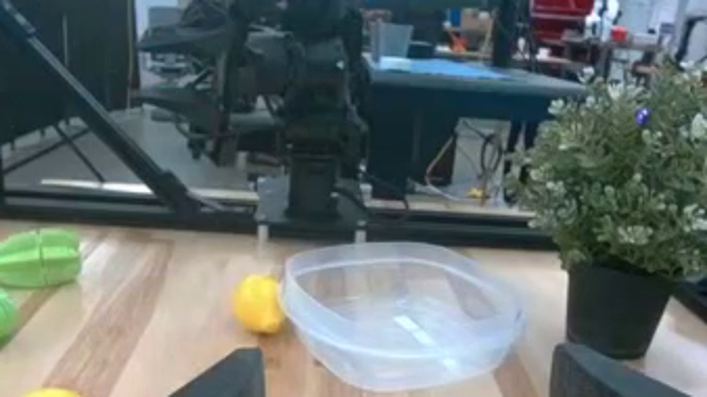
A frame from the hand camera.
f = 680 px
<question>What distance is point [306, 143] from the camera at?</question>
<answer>about 72.9cm</answer>
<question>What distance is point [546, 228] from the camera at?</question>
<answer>about 48.8cm</answer>
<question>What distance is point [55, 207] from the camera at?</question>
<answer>about 73.9cm</answer>
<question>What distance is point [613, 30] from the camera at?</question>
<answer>about 422.0cm</answer>
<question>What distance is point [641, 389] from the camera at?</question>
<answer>about 8.5cm</answer>
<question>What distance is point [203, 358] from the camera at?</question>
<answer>about 48.2cm</answer>
